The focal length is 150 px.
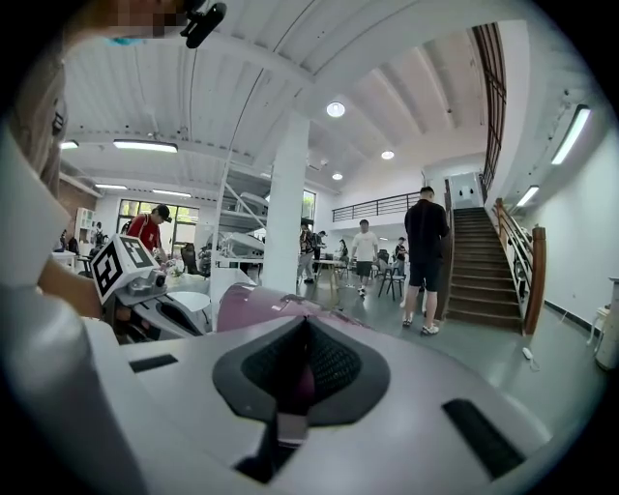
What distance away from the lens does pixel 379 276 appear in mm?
5336

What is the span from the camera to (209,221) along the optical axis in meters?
5.001

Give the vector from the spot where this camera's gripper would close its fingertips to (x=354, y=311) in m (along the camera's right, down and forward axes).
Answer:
(0.707, 0.992, 1.985)

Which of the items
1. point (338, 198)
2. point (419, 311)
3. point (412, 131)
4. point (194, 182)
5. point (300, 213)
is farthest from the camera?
point (338, 198)

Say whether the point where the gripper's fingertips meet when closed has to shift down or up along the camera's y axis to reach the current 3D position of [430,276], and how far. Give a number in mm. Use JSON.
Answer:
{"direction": "down", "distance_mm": 304}

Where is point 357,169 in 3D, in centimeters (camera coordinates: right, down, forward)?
(269.5, -420.3, 745.0)

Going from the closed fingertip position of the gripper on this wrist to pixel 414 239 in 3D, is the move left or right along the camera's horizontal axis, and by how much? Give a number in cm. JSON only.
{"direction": "right", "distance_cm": 122.0}

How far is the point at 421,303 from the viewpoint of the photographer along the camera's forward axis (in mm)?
2284

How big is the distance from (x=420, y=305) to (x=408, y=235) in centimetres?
160.8

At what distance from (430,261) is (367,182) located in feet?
22.494

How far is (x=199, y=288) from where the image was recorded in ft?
5.167

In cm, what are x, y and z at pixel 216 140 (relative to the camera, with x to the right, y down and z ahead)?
(-162.1, -181.1, 196.7)

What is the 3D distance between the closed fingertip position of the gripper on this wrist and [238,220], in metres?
1.674

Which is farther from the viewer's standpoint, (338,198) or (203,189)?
(338,198)

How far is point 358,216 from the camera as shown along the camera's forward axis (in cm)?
722.6

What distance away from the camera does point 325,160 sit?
6.601 m

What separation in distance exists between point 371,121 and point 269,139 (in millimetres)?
4979

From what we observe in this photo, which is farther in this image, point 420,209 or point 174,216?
point 174,216

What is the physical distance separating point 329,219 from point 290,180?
7119 millimetres

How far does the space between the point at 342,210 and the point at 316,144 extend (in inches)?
148.73

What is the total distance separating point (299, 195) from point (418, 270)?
5.166 ft

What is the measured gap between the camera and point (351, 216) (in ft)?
24.686

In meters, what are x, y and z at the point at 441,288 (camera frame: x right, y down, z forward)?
(1.877, 0.628, 1.606)

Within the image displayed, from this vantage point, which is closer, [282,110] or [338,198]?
[282,110]

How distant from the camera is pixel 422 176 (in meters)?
5.162

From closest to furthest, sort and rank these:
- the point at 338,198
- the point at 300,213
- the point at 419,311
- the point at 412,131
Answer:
the point at 300,213, the point at 419,311, the point at 412,131, the point at 338,198

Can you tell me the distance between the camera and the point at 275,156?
2138 mm
